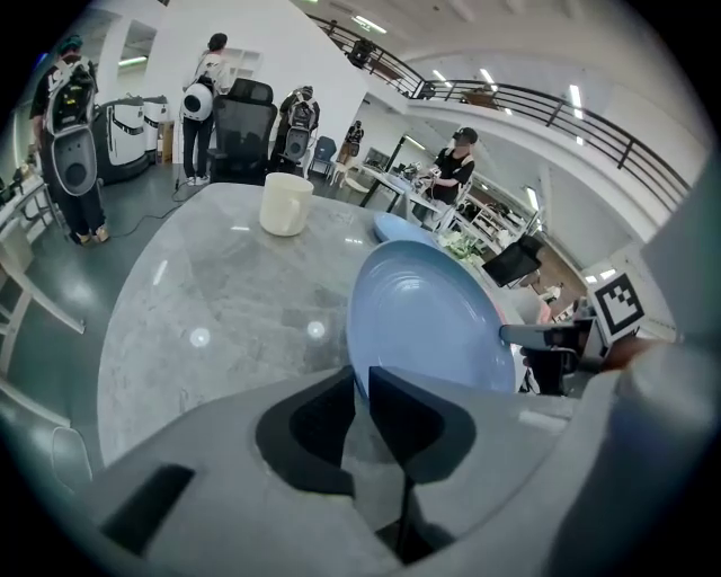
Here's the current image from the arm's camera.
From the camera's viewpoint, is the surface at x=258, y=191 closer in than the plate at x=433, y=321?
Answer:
no
